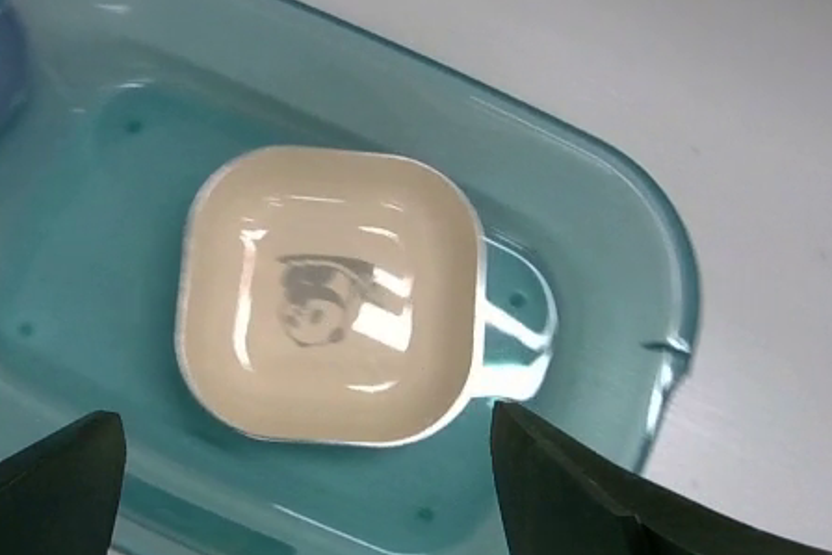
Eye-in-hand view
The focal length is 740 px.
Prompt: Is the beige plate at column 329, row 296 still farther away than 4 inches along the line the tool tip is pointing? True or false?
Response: true

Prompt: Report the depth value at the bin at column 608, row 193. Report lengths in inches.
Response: 13.3 inches

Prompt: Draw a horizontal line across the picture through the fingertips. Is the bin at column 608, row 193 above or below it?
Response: above

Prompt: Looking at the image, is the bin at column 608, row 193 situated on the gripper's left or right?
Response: right

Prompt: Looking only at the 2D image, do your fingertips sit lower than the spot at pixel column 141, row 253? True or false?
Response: true

